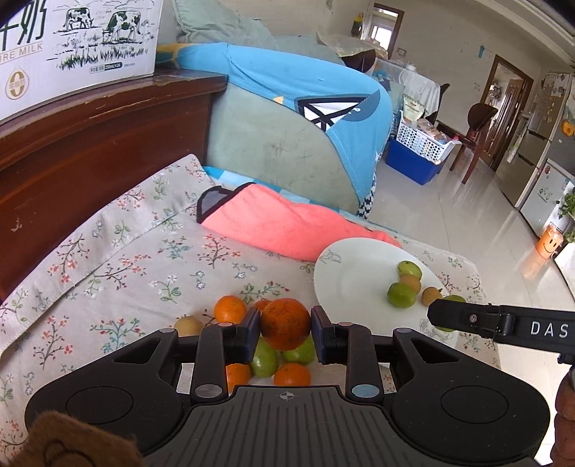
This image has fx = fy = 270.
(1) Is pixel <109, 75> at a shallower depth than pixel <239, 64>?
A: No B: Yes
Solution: B
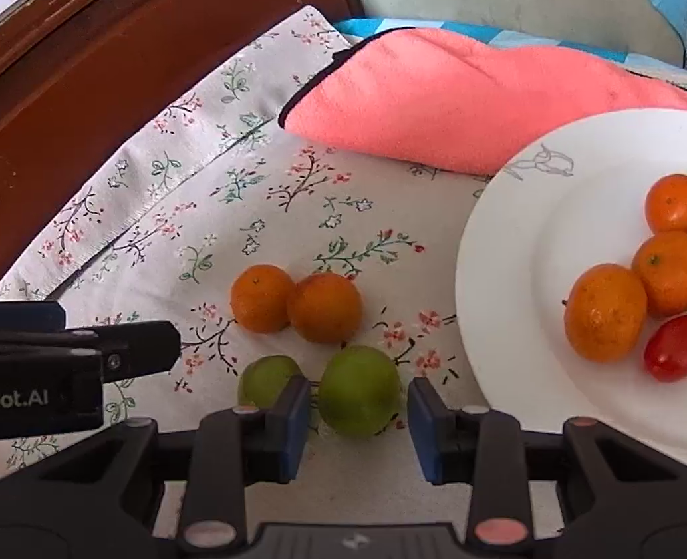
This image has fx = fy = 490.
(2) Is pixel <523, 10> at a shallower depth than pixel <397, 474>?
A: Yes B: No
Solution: B
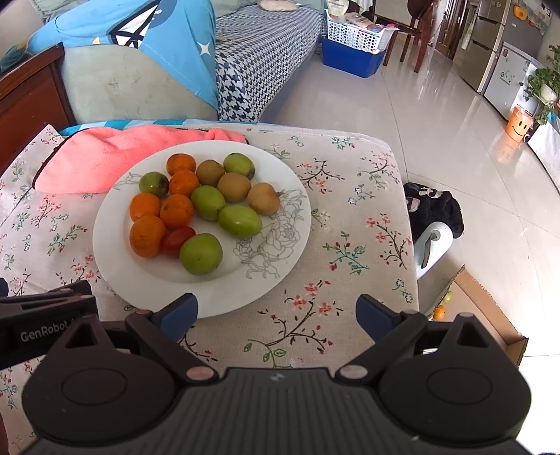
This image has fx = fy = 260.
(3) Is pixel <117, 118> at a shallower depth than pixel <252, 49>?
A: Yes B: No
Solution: A
